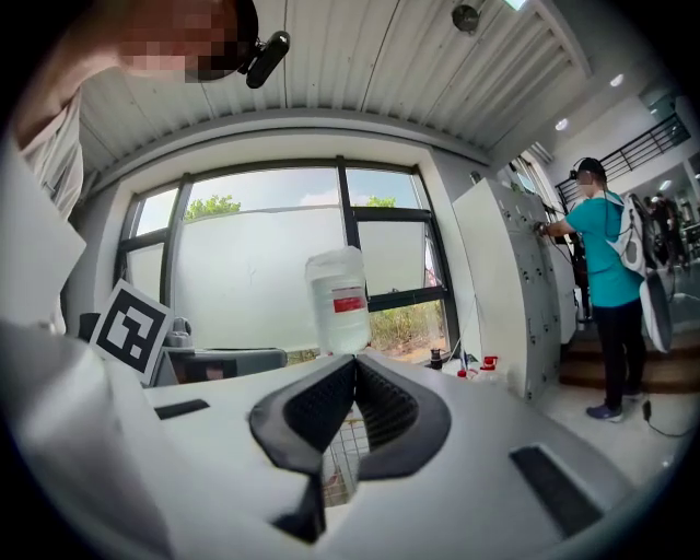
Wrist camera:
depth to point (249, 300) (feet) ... 3.9
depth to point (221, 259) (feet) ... 3.9
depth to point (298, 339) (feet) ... 4.0
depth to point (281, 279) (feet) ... 4.2
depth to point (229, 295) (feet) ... 3.8
